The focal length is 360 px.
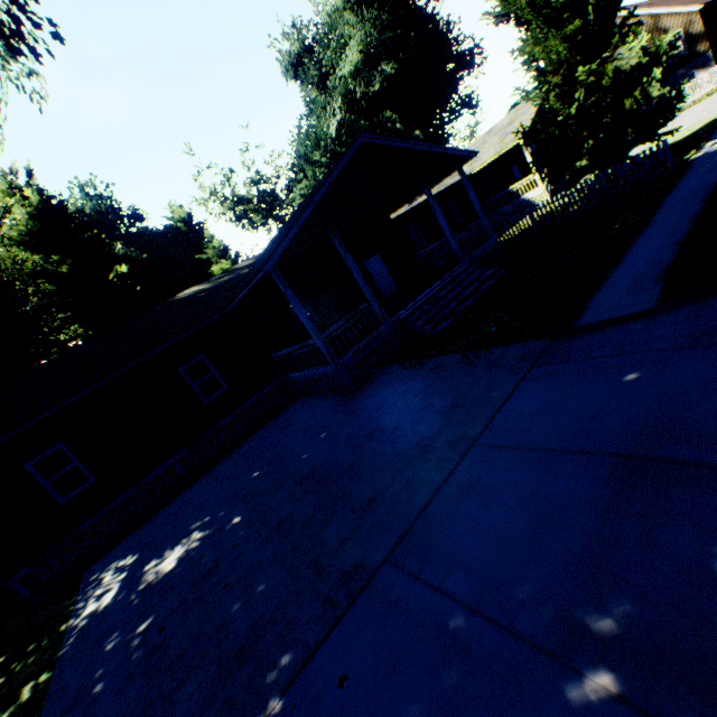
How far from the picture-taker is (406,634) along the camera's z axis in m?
3.46

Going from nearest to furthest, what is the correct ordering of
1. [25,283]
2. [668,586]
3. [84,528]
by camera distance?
[668,586], [84,528], [25,283]

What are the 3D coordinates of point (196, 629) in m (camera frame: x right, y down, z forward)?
(-2.43, 4.05, 5.37)

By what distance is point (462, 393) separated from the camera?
718cm

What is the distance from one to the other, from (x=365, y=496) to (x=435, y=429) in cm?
174

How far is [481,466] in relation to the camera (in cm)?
497

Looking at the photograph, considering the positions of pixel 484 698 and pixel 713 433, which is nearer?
pixel 484 698

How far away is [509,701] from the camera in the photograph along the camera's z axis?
2.55 metres

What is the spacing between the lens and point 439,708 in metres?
2.77

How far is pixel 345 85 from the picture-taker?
32438 mm

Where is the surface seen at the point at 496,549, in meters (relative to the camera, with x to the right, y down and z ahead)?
(1.42, 1.96, 3.69)

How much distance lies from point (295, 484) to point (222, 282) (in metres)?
12.3

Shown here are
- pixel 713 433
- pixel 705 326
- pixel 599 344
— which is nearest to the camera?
pixel 713 433

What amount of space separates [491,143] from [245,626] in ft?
103

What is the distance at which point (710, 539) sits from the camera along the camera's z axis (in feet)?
9.05

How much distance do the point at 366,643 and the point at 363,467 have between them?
3.28m

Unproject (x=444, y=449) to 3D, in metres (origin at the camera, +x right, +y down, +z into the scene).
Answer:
(1.40, 1.49, 5.84)

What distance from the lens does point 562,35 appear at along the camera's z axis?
1380 cm

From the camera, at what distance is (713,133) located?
1427cm

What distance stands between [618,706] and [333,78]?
40.9 m

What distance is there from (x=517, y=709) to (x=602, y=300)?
22.7 ft

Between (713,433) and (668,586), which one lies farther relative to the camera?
(713,433)

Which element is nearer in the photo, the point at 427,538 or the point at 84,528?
the point at 427,538
